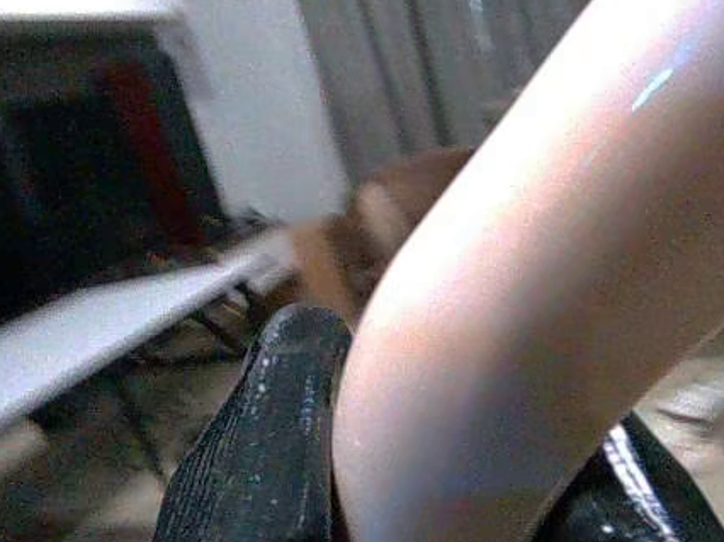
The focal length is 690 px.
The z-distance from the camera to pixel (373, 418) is 61 millimetres.
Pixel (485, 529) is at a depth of 60 millimetres.
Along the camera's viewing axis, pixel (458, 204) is 61 millimetres out.
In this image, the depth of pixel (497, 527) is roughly 60 millimetres.
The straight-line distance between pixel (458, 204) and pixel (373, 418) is 20 millimetres.
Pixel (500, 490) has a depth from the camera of 59 millimetres.
